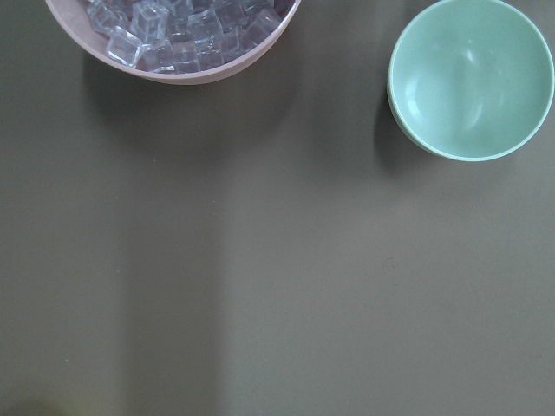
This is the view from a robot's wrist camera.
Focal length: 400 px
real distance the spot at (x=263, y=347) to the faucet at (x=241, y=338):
no faucet visible
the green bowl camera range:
37.5 centimetres
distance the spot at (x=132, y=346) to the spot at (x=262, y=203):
18.1 centimetres
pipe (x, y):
not in the image
